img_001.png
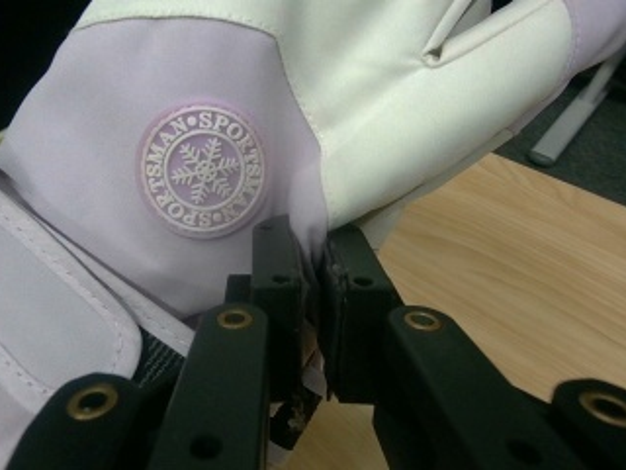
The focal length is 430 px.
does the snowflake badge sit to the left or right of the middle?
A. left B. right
A. left

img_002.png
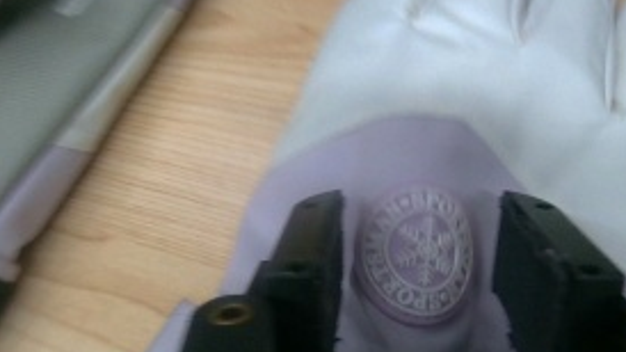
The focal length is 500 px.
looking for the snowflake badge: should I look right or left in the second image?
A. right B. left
A. right

